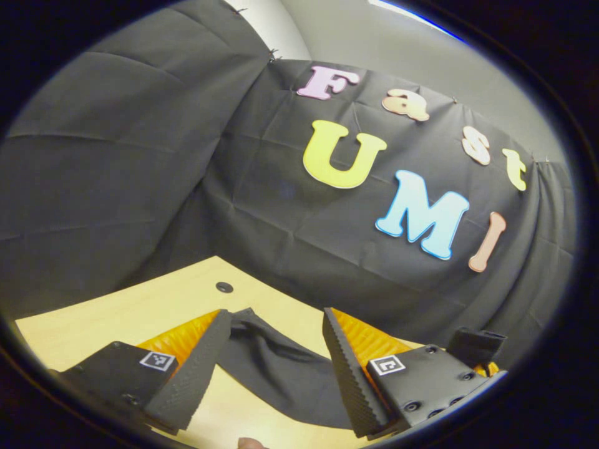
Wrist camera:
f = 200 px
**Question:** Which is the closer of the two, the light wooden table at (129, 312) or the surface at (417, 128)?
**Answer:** the light wooden table at (129, 312)

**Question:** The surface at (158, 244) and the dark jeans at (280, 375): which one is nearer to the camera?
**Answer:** the dark jeans at (280, 375)

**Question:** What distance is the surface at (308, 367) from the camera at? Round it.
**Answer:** 35 cm

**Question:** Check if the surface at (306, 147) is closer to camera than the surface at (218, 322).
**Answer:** no

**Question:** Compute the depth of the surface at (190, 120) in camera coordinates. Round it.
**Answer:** 81 cm

